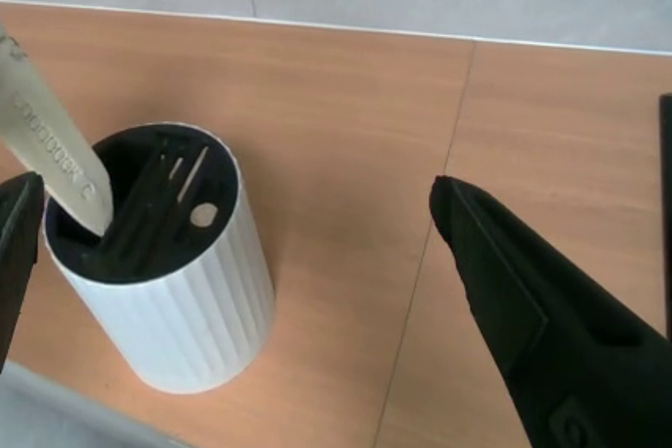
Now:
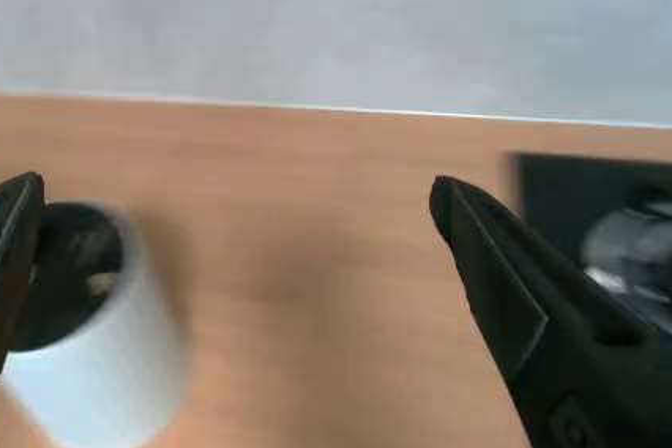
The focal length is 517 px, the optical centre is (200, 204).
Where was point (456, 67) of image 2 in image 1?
out of view
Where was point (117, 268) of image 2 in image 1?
[218, 200]
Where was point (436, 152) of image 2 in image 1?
[560, 90]
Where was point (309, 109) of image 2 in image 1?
[413, 36]
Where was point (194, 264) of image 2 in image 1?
[278, 200]
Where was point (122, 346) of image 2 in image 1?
[216, 285]
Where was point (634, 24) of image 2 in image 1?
out of view
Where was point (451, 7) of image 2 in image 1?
out of view
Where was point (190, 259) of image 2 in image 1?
[273, 194]
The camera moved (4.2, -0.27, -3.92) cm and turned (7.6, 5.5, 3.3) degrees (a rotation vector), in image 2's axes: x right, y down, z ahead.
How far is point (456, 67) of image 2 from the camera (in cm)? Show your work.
Same point in image 1: out of view, so can't triangulate
Estimated depth ≈ 65.8 cm
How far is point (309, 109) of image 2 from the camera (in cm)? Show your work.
Same point in image 1: (413, 36)
Lens distortion: small
With the camera's turn undone = (413, 36) rotated by (-7.6, -5.5, -3.3) degrees = (344, 104)
Disparity in x = 344 - 309 = 35 px
Pixels from centre = 344 - 200 = 144 px
Depth = (focal length * move right - pixels from centre * move ahead) / disparity = (517 * 4.2 - 144 * (-3.92)) / 35 = (2171.4 - (-564.48)) / 35 = 2735.88 / 35 = 78.2 cm
